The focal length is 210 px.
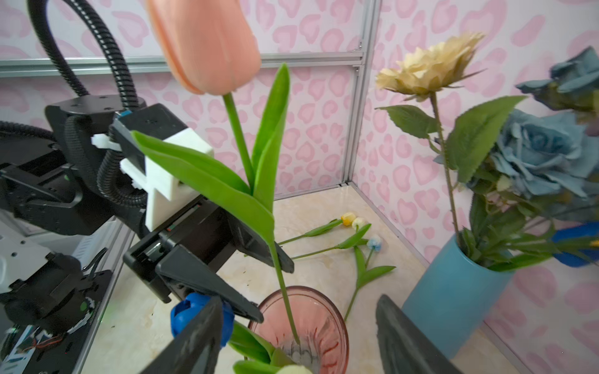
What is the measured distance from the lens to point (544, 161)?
0.623 ft

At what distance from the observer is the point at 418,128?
24.2 centimetres

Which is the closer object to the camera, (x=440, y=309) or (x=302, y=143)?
(x=440, y=309)

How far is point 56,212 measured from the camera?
0.636ft

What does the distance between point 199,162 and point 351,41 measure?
670 millimetres

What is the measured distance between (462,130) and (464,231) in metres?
0.12

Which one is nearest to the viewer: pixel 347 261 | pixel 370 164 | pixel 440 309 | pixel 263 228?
pixel 263 228

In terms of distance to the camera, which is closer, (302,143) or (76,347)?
(76,347)

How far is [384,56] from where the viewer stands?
0.58 meters

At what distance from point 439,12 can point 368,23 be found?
19.8 centimetres

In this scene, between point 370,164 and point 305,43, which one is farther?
point 370,164

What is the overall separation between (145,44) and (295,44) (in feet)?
1.19

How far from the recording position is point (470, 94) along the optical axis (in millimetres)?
395

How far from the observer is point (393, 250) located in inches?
21.68

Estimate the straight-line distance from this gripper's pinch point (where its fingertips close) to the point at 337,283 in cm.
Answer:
42.3

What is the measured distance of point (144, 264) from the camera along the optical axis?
0.16m

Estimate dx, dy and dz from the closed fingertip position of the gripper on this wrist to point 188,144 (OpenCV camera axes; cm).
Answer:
(-6.1, -7.4, 2.5)

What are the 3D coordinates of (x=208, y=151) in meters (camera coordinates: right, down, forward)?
(-0.053, -0.020, 0.123)

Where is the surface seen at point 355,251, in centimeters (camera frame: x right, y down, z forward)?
(14.8, 15.1, 53.8)

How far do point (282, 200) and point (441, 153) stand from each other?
0.52 meters

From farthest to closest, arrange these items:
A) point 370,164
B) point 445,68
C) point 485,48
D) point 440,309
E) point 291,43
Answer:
1. point 370,164
2. point 291,43
3. point 485,48
4. point 440,309
5. point 445,68

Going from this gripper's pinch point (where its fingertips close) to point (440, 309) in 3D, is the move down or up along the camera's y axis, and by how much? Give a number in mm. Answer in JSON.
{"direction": "down", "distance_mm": 120}

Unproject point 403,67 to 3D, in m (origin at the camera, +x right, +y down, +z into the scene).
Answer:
(0.124, -0.134, 0.247)

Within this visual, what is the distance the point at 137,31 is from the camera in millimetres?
470

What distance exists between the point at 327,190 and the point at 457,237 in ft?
1.60

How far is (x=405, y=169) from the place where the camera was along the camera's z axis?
571mm

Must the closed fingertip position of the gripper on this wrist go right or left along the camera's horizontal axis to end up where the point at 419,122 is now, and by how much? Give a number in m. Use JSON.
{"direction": "right", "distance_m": 0.148}
